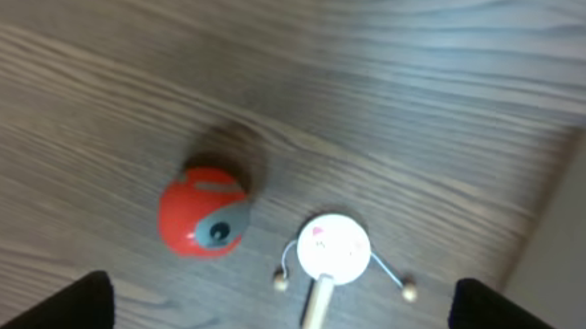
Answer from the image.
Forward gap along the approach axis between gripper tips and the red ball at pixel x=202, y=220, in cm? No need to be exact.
Approximately 13 cm
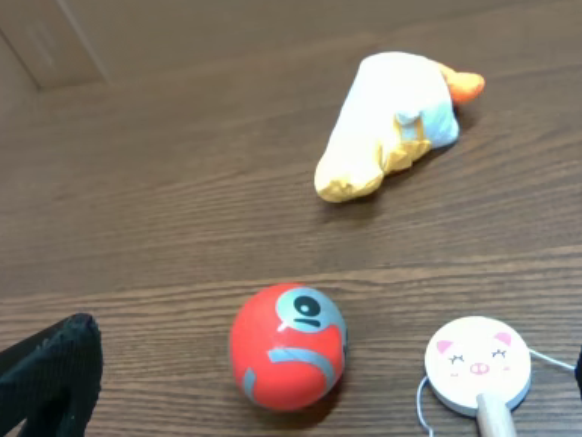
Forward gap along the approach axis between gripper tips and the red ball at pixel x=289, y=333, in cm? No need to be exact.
Approximately 9 cm
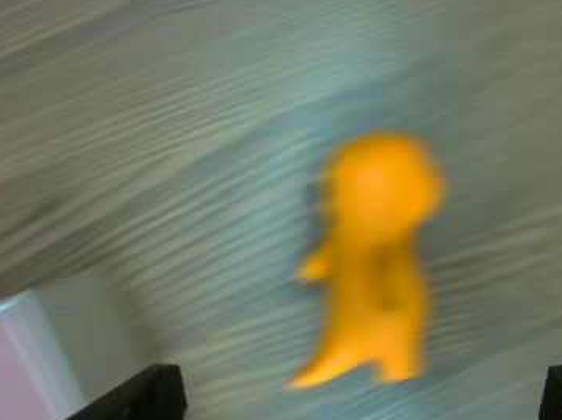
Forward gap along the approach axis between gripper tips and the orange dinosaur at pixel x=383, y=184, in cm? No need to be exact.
Approximately 19 cm
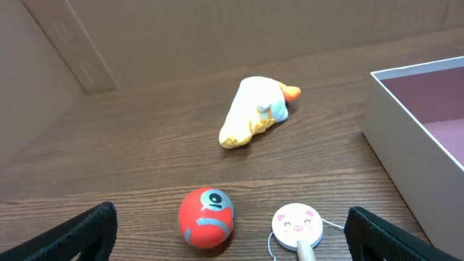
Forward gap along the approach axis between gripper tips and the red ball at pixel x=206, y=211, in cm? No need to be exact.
Approximately 9 cm
